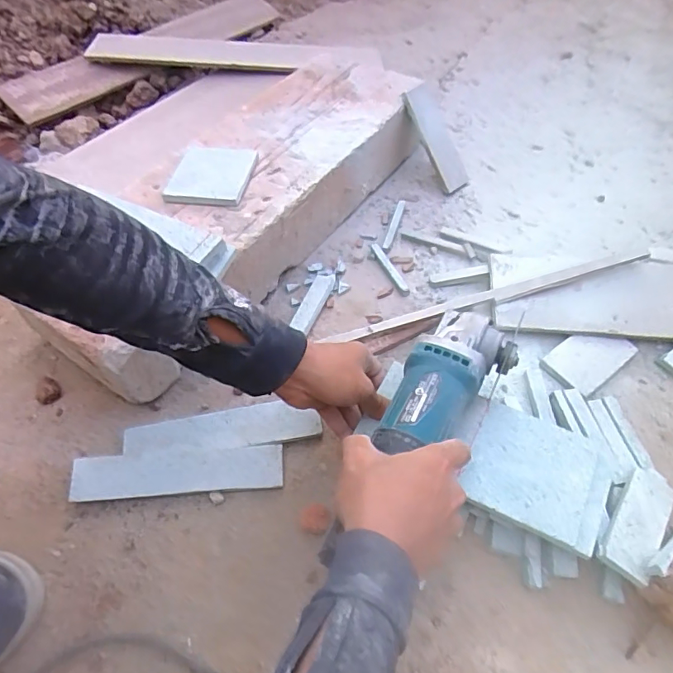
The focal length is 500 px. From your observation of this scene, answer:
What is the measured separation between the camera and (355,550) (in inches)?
10.83

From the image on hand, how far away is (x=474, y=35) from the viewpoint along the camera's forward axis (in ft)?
3.45

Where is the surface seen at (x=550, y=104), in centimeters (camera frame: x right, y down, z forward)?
(38.3, -41.6, 89.7)

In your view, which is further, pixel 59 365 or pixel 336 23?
pixel 336 23

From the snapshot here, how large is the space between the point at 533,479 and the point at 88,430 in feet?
1.48

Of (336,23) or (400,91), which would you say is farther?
(336,23)

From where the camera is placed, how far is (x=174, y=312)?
1.072ft

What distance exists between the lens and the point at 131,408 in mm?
550

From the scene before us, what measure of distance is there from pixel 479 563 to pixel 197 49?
3.283 feet

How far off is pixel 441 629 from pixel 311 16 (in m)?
1.25

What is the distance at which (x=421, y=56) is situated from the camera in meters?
1.02

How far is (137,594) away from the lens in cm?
43.6

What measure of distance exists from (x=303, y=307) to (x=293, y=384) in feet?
0.71

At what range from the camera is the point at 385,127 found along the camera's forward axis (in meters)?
0.69

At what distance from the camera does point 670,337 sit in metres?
0.56

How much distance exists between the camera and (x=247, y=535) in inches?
18.22

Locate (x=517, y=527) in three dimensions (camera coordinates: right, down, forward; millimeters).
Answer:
(157, 165, 433)

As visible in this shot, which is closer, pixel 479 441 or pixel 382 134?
pixel 479 441

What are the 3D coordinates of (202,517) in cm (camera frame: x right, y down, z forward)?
(-12.6, 17.2, 47.4)

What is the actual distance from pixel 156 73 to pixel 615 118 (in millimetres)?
842

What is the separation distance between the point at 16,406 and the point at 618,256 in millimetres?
710

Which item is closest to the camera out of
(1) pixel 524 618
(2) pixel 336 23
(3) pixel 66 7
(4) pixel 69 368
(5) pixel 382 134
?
(1) pixel 524 618

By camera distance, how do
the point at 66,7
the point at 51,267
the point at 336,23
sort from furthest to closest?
the point at 336,23 > the point at 66,7 > the point at 51,267
